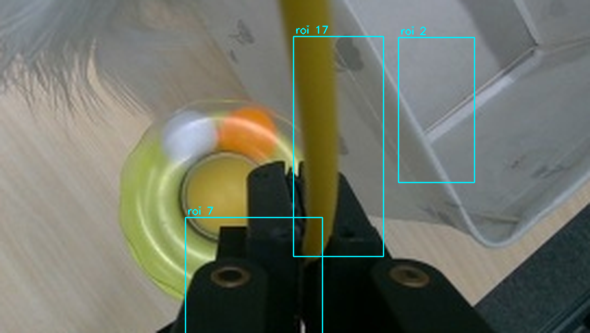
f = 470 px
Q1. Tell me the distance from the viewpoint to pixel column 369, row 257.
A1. 82 millimetres

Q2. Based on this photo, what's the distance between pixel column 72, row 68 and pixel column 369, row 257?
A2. 346 millimetres

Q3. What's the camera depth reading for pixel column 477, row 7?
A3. 465 millimetres

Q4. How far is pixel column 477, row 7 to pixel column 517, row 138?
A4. 180 millimetres

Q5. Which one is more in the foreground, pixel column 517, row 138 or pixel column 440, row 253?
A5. Pixel column 517, row 138

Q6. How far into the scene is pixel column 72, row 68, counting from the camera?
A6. 358 millimetres

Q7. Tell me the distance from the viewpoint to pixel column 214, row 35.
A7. 383 millimetres

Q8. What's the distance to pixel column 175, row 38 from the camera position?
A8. 382 millimetres

